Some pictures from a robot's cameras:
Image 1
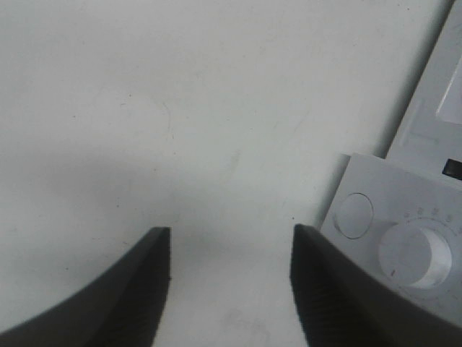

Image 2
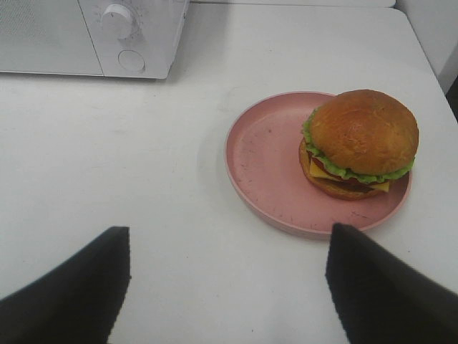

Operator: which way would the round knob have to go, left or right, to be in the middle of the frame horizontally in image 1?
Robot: Left
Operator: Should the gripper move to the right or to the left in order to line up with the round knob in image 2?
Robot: Left
